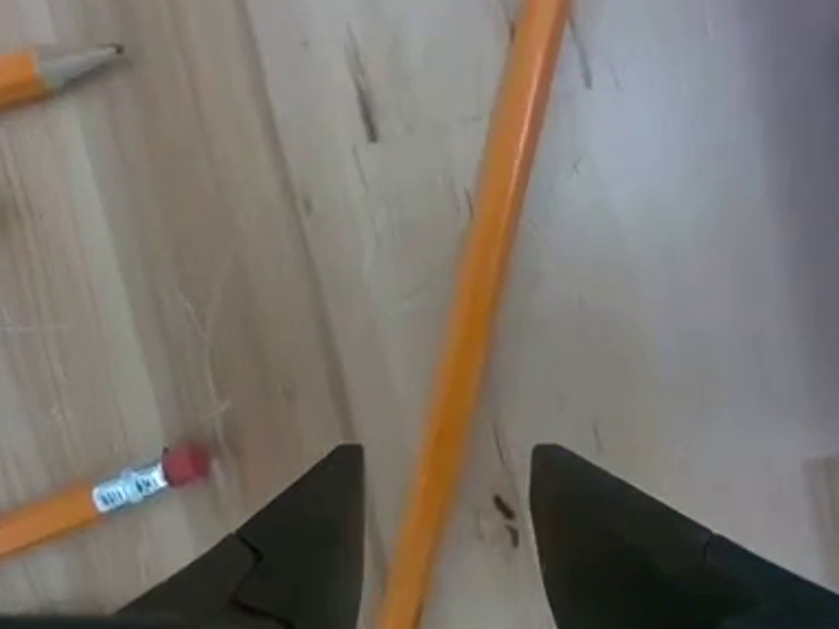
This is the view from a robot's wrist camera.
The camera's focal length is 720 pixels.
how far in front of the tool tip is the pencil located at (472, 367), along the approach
0.018 meters.
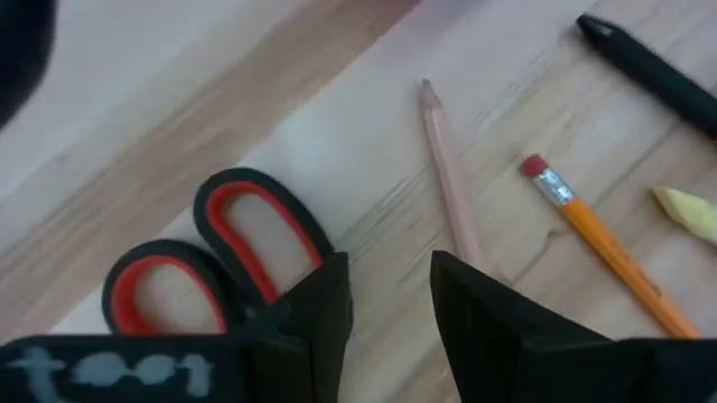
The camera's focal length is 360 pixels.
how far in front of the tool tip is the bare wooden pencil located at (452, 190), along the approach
0.029 meters.
